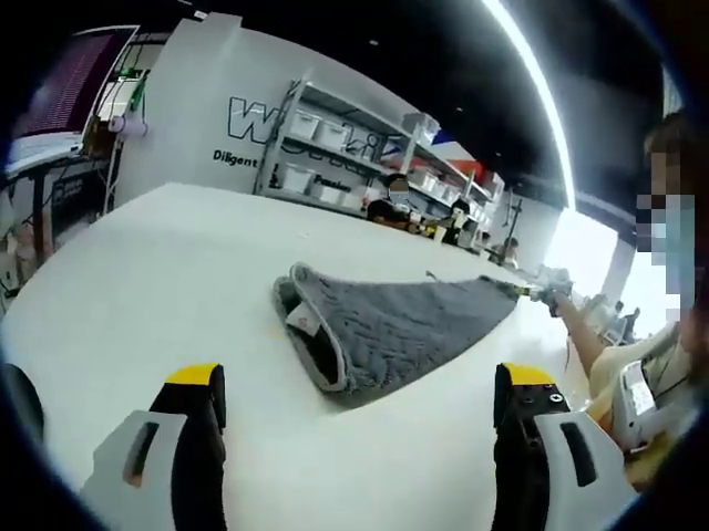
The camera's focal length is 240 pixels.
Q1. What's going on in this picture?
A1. Two yellow-tipped gripper jaws face a grey cloth lying on a white table, with a person at the right and shelves and more people in the background of a workspace.

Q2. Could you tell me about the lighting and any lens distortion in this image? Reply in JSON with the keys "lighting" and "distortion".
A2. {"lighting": "bright indoor light, with a long glowing strip on a dark ceiling and overexposed bright areas on the right", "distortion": "strong wide-angle fisheye look with dark, curved edges"}

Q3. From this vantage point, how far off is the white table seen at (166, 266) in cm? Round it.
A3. In this image, the depth of the white table seen at (166, 266) is roughly 21 centimeters.

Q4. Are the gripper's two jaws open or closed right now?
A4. The jaws are wide open.

